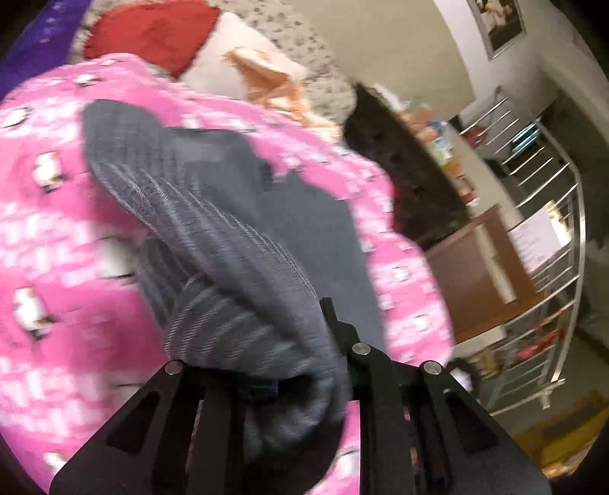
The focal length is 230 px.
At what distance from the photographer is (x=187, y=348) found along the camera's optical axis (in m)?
0.071

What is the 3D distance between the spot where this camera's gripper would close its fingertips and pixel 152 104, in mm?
310

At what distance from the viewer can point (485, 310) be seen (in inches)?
22.79

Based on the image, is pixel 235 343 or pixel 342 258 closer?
pixel 235 343

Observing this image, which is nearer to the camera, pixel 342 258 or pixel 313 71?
pixel 342 258

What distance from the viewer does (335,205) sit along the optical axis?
1.258 ft

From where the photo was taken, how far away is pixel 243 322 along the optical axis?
7.1 centimetres

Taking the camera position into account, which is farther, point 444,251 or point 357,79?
point 357,79

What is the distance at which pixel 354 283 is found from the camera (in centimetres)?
35.9

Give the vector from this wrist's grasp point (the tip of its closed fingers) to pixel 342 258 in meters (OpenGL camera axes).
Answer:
(0.063, 0.020, -0.227)

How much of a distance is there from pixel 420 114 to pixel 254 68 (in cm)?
120.7

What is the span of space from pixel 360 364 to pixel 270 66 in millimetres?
707

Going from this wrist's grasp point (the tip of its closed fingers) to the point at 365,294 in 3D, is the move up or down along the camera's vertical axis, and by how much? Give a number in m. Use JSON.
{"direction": "down", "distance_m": 0.039}

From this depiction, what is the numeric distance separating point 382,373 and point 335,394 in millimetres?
17

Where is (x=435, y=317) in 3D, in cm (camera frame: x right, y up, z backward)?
(34.7, -17.8, -52.2)

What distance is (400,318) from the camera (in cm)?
47.0

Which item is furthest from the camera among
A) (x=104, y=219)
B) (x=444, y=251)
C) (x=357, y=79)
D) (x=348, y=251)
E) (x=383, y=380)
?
(x=357, y=79)

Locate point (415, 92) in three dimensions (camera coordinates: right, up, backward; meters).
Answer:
(0.834, 1.145, -1.289)

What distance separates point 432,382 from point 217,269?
3.27 inches

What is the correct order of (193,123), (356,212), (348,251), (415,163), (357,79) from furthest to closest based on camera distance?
(357,79)
(415,163)
(356,212)
(348,251)
(193,123)

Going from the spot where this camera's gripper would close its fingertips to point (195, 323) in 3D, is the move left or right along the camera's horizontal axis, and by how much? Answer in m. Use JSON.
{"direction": "left", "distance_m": 0.036}

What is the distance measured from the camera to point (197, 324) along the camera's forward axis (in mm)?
72

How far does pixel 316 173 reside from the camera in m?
0.440

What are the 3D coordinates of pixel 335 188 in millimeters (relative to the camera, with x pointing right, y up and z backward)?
(69, 124, -469)

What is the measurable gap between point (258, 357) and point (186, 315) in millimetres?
31

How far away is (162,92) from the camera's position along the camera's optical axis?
244 mm

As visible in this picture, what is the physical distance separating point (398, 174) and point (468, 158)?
1059 millimetres
